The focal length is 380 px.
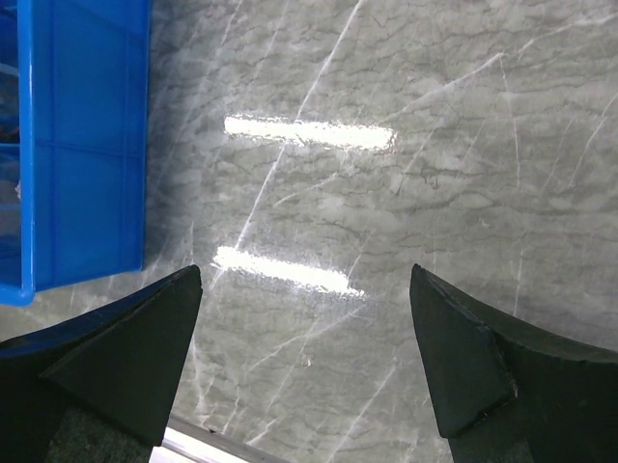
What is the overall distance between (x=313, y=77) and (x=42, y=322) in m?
0.315

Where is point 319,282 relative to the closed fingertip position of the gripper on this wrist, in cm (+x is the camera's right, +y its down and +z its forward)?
(0.7, 1.4, 8.7)

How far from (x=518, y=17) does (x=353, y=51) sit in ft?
0.279

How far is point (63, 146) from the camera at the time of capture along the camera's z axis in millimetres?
212

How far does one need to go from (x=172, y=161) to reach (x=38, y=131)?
0.277 feet

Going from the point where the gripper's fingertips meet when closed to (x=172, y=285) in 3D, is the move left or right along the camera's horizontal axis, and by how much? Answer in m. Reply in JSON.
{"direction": "left", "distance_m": 0.041}

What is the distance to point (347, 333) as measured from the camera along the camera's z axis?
9.13 inches

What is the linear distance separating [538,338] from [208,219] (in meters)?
0.221

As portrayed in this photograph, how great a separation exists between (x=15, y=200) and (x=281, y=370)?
194mm

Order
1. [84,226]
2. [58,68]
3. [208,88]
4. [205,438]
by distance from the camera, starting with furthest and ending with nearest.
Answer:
[205,438], [208,88], [84,226], [58,68]

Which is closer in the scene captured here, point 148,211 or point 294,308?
point 294,308

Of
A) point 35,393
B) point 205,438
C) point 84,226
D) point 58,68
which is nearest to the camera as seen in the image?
point 35,393

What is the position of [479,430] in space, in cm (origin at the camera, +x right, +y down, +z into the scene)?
(3.7, 4.6, 8.5)

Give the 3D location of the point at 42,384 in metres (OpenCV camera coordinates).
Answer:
(-0.047, 0.027, 0.065)

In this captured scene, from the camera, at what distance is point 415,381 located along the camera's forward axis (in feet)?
0.718

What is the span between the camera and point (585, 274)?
0.186 m

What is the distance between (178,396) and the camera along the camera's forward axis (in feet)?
0.928

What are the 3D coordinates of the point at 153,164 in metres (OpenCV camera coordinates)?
(-0.119, -0.048, 0.276)

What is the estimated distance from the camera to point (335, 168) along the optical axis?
0.228 m

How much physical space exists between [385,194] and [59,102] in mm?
188

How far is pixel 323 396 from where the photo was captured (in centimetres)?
24.1

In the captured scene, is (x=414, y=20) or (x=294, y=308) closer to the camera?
(x=414, y=20)

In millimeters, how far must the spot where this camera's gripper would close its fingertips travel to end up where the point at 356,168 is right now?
96

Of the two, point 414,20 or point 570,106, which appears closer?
point 570,106

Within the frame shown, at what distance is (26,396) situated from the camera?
62 millimetres

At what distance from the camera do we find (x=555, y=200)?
188 mm

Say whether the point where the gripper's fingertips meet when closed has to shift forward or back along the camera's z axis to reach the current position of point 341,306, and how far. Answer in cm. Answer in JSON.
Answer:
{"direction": "forward", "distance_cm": 8.3}
